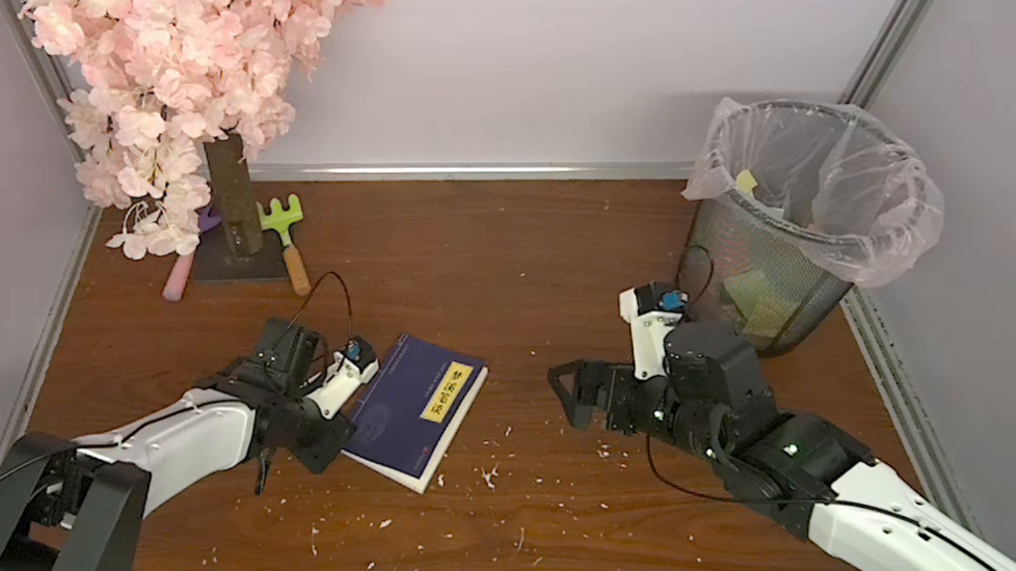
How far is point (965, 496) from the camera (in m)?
0.942
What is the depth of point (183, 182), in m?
0.769
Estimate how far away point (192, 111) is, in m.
0.712
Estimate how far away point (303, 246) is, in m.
1.161
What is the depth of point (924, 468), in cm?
93.2
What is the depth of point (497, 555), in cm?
85.2
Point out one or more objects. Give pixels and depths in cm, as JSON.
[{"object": "green rake with wooden handle", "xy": [278, 217], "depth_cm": 116.4}, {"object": "dark metal tree base plate", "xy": [223, 253], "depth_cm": 113.1}, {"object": "clear plastic bin liner", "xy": [847, 191], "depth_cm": 93.6}, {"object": "purple rake with pink handle", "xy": [176, 284], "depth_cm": 108.1}]
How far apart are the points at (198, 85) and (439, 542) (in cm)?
56.7
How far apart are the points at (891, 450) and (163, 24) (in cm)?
97.4
